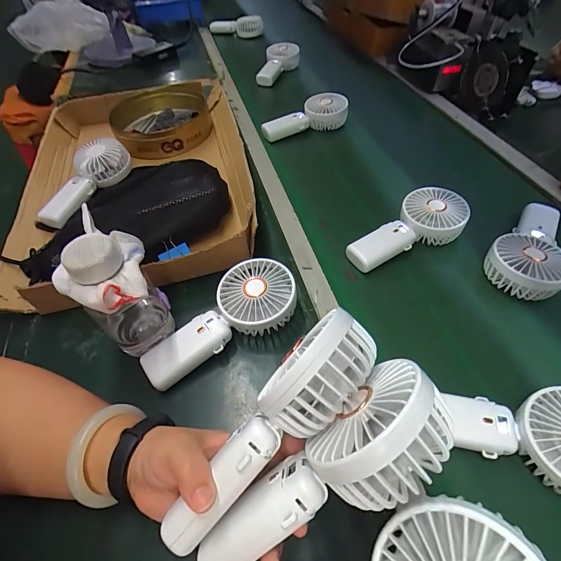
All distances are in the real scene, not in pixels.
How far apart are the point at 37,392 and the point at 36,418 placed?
1.19 inches

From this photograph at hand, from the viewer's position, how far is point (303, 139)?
2.260 ft

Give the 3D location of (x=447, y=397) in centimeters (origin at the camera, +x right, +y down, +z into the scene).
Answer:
(16.0, 11.2, 31.5)

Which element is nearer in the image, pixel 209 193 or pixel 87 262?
pixel 87 262

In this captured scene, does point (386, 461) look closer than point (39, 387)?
Yes

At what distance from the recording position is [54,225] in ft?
1.584

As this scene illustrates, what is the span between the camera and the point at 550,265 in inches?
15.25

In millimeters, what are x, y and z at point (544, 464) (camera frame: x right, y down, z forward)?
(216, 150, 269)

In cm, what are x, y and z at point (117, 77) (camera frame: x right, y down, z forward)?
(-41.6, -51.9, 84.2)

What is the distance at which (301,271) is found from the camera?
17.45 inches

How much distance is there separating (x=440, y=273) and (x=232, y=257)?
287 mm

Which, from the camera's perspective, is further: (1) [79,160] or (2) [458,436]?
(1) [79,160]

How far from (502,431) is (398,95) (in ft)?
2.244

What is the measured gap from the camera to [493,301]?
1.418 feet

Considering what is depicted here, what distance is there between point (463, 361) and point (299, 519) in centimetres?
34.6

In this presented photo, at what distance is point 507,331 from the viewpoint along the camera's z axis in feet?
1.398

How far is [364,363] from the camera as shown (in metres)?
0.204

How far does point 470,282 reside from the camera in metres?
0.441

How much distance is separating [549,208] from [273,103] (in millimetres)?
714

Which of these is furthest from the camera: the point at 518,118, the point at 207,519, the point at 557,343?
the point at 518,118

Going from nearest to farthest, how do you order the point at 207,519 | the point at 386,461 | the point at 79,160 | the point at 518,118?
the point at 386,461, the point at 207,519, the point at 79,160, the point at 518,118

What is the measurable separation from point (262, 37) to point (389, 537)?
4.056ft

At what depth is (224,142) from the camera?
566 millimetres
